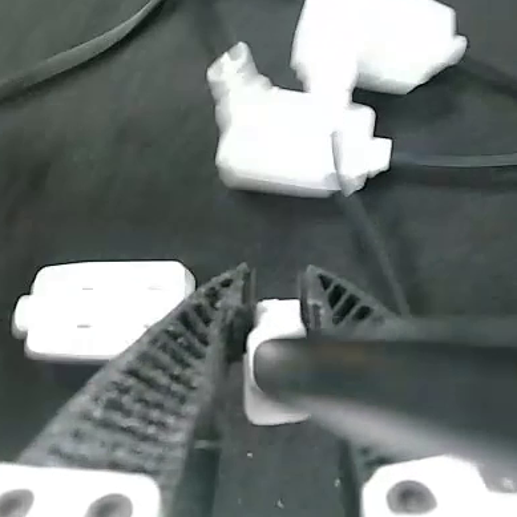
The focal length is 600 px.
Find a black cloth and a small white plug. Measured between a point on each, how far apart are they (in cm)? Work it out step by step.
Black cloth: pixel (92, 170), depth ~ 22.5 cm
Small white plug: pixel (275, 144), depth ~ 20.5 cm
Offset in the image plane ~ 7.0 cm
Depth offset = 22.5 - 20.5 = 2.0 cm
Total distance = sqrt(offset in the image plane**2 + depth offset**2) = sqrt(7.0**2 + 2.0**2) = 7.3 cm
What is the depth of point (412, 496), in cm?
7.5
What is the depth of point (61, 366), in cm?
20.3
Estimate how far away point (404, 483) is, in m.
0.07
